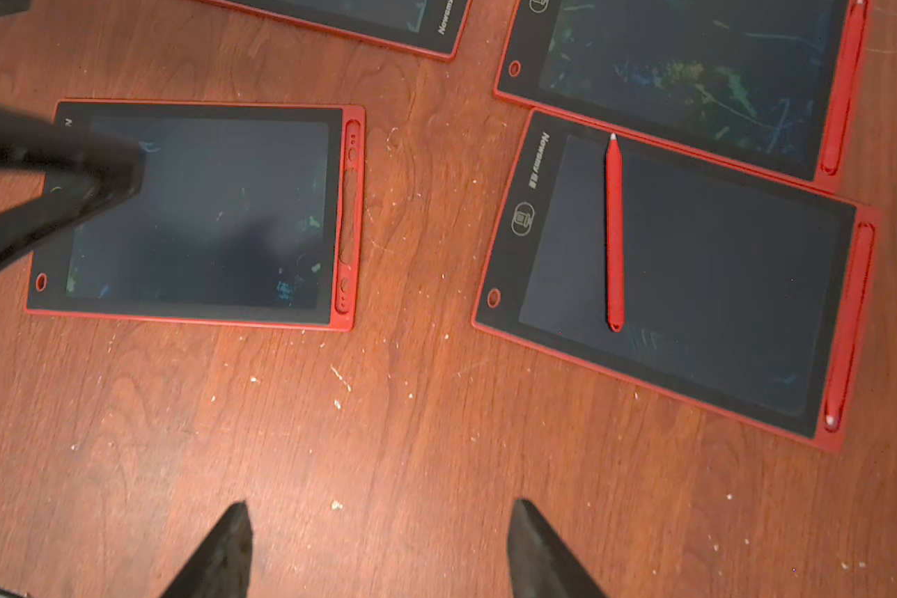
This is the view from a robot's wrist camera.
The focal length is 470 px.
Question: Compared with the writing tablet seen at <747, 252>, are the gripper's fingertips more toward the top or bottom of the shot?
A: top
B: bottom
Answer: B

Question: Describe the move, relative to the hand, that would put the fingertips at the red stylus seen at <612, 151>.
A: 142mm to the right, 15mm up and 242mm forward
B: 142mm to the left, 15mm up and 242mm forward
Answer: A

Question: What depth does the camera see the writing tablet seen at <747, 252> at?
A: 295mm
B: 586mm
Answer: A

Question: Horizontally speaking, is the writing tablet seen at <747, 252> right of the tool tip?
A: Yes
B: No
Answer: A

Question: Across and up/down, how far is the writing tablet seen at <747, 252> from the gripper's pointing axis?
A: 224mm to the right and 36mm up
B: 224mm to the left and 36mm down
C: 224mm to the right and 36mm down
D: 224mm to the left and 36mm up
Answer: C

